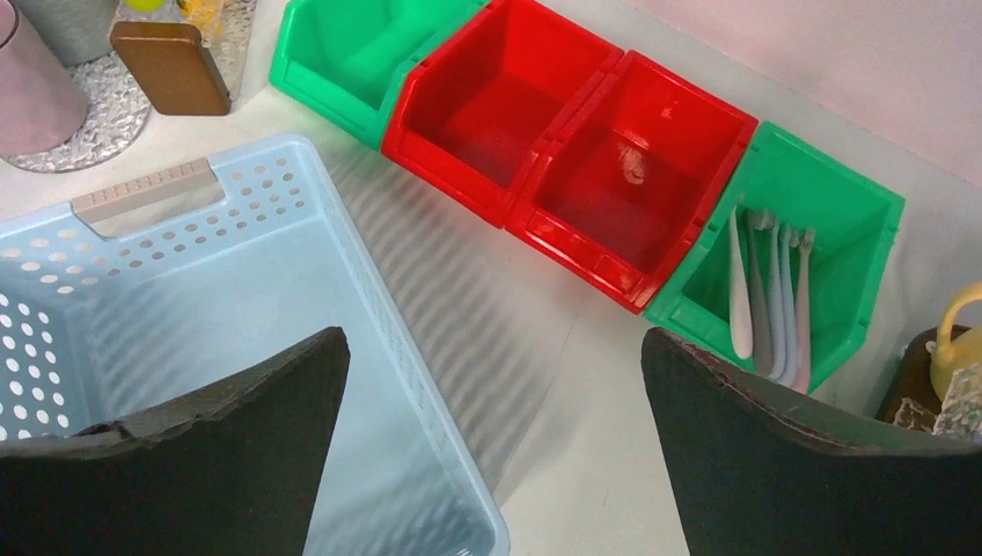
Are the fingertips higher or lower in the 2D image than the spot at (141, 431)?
In the 2D image, the fingertips appear higher than the spot at (141, 431).

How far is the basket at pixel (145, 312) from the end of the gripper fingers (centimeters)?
The gap from the gripper tips to the basket at pixel (145, 312) is around 32.0 centimeters.

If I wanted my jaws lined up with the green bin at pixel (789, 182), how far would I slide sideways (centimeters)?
Relative to the jaws, the side-to-side position of the green bin at pixel (789, 182) is 24.0 centimeters to the right.

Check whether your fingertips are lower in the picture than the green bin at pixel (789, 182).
Yes.

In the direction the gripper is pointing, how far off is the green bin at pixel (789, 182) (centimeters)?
In the gripper's forward direction, the gap from the tips to the green bin at pixel (789, 182) measures 23.7 centimeters.

